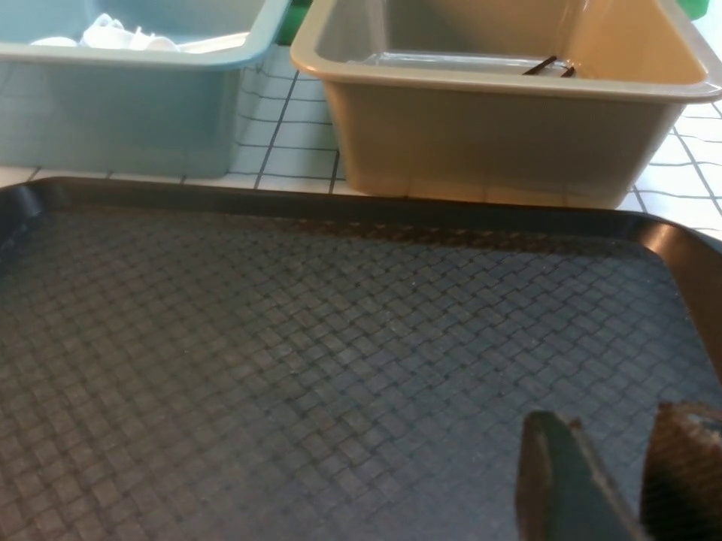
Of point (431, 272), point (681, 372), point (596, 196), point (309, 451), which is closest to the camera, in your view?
point (309, 451)

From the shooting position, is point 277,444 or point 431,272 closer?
point 277,444

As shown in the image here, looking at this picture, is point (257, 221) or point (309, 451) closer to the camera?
point (309, 451)

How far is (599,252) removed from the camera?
385mm

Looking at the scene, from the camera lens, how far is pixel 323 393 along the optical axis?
30.1cm

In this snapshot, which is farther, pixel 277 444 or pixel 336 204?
pixel 336 204

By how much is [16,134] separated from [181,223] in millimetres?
130

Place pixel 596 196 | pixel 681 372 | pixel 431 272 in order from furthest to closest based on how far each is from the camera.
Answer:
pixel 596 196
pixel 431 272
pixel 681 372

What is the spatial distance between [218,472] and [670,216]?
0.32 metres

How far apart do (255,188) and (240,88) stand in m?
0.06

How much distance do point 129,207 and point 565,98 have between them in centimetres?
25.9

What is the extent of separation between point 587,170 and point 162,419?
10.73 inches

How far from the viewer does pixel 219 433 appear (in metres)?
0.28

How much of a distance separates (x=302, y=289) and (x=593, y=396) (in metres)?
0.15

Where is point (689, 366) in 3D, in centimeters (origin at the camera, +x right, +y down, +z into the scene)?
(15.2, 4.5, 31.7)

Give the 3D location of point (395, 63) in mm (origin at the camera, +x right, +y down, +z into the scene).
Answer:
(32, -190, 630)

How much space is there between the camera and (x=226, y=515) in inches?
10.00

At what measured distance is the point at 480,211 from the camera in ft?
1.33

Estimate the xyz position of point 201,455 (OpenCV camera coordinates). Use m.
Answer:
(-0.064, 0.075, 0.274)

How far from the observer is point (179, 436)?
28.1 centimetres

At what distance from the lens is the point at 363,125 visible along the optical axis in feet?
1.28

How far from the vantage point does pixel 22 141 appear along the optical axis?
0.44m

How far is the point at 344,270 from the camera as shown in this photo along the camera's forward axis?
369 mm
